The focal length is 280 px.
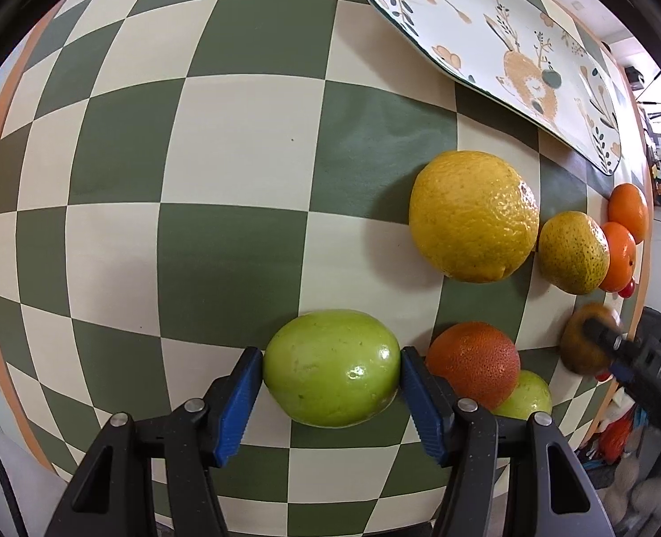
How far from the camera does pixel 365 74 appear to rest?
0.124 metres

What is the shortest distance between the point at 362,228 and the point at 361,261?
0.017 meters

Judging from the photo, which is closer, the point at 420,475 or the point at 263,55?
the point at 263,55

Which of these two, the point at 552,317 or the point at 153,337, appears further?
the point at 552,317

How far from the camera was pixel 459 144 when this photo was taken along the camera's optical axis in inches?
5.37

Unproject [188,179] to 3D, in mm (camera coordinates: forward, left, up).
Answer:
(121, 72, 46)

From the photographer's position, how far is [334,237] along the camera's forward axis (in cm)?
13.6

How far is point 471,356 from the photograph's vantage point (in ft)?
0.375

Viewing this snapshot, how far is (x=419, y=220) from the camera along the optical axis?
0.112 meters

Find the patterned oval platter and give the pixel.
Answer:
(505, 43)

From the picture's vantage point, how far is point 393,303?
0.476ft

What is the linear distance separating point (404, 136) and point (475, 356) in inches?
4.66

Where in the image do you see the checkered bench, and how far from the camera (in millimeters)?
(237,176), 125 millimeters

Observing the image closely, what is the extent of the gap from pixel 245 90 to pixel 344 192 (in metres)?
0.078

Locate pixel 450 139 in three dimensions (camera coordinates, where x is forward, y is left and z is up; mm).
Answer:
(135, -69, 75)

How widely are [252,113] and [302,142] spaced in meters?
0.032

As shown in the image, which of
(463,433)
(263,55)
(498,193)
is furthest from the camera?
(263,55)

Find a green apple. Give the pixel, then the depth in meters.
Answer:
(332, 369), 0.099 meters

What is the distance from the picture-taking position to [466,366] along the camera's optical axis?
11.3cm

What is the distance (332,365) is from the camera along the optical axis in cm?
9.9
